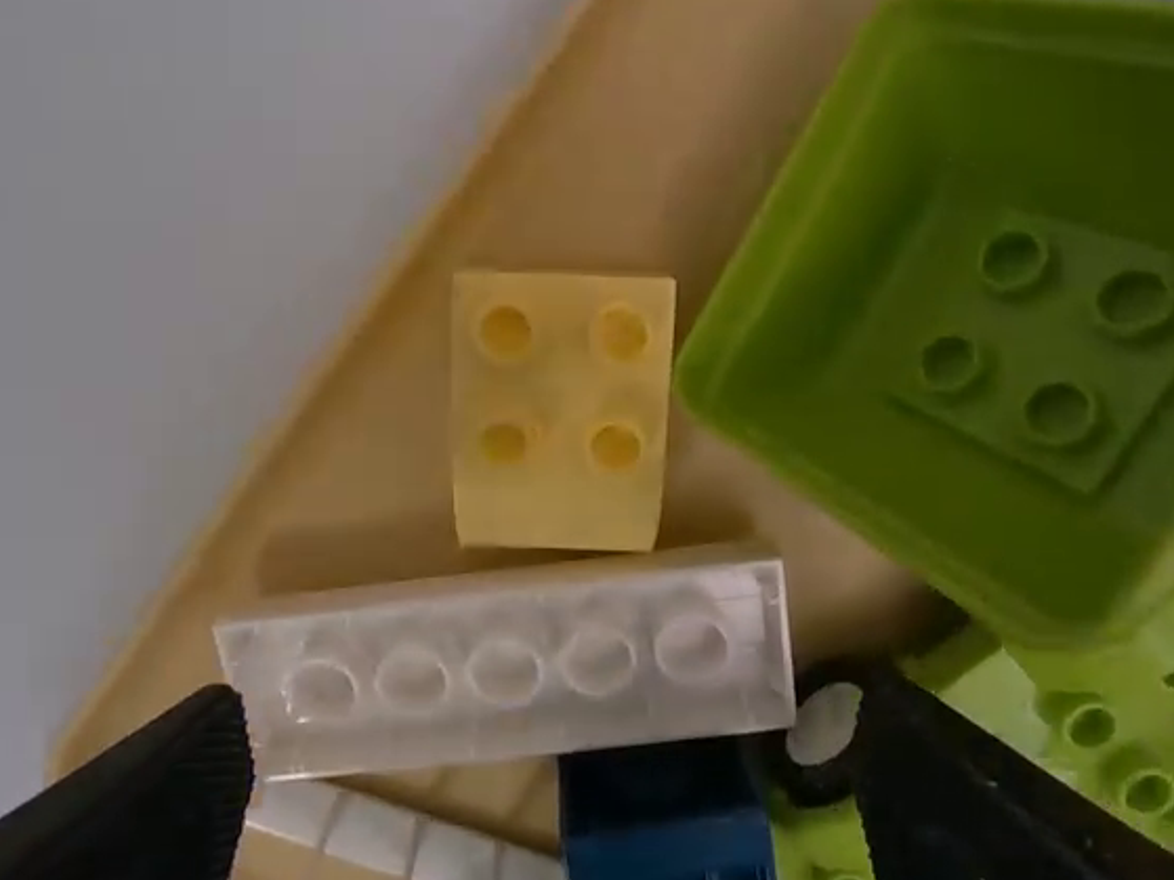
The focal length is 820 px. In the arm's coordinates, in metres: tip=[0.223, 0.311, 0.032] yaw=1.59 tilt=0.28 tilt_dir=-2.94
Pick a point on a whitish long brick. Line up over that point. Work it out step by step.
Whitish long brick: pixel (507, 671)
Going straight down, the gripper lands at: (566, 590)
Offset right in the image ≈ -0.010 m
Offset up in the image ≈ -0.015 m
Image right, in the arm's axes = (cos(yaw), sin(yaw)) = (cos(1.59), sin(1.59)) = (-0.019, 1.000)
Image up, in the arm's axes = (-sin(yaw), cos(yaw)) = (-1.000, -0.019)
Move = offset right × image right + offset up × image up = -0.010 × (-0.019, 1.000) + (-0.015) × (-1.000, -0.019) = (0.015, -0.010) m
Target = tip + move = (0.223, 0.311) + (0.015, -0.010) = (0.238, 0.301) m
Length of the move = √(0.015² + (-0.010)²) = 0.018 m
Already lined up (within 0.02 m)? 0.018 < 0.02, so yes
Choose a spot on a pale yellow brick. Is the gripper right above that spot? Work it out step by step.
Pale yellow brick: pixel (563, 412)
Going straight down, the gripper lands at: (566, 590)
Offset right in the image ≈ 0.000 m
Offset up in the image ≈ 0.030 m
Image right, in the arm's axes = (cos(yaw), sin(yaw)) = (cos(1.59), sin(1.59)) = (-0.019, 1.000)
Image up, in the arm's axes = (-sin(yaw), cos(yaw)) = (-1.000, -0.019)
Move = offset right × image right + offset up × image up = 0.000 × (-0.019, 1.000) + 0.030 × (-1.000, -0.019) = (-0.030, -0.001) m
Target = tip + move = (0.223, 0.311) + (-0.030, -0.001) = (0.193, 0.310) m
Length of the move = √((-0.030)² + (-0.001)²) = 0.030 m
Lined up (within 0.02 m)? 0.030 ≥ 0.02, so no
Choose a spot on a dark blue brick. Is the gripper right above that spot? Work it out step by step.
Dark blue brick: pixel (668, 843)
Going straight down, the gripper lands at: (566, 590)
Offset right in the image ≈ 0.016 m
Offset up in the image ≈ -0.036 m
Image right, in the arm's axes = (cos(yaw), sin(yaw)) = (cos(1.59), sin(1.59)) = (-0.019, 1.000)
Image up, in the arm's axes = (-sin(yaw), cos(yaw)) = (-1.000, -0.019)
Move = offset right × image right + offset up × image up = 0.016 × (-0.019, 1.000) + (-0.036) × (-1.000, -0.019) = (0.036, 0.017) m
Target = tip + move = (0.223, 0.311) + (0.036, 0.017) = (0.259, 0.328) m
Length of the move = √(0.036² + 0.017²) = 0.040 m
Lined up (within 0.02 m)? 0.040 ≥ 0.02, so no
